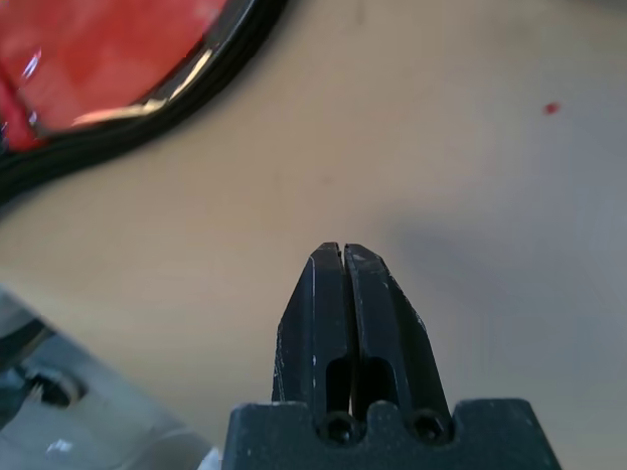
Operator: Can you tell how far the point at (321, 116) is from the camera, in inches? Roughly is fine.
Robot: Roughly 6 inches
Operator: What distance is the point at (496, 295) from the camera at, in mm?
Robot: Roughly 154 millimetres
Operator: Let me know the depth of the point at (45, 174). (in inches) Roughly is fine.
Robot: Roughly 7 inches
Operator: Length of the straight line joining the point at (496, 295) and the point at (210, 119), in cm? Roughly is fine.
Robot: Roughly 13 centimetres
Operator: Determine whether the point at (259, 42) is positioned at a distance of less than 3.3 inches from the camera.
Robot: No
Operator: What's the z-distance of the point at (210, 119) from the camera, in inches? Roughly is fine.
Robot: Roughly 6 inches
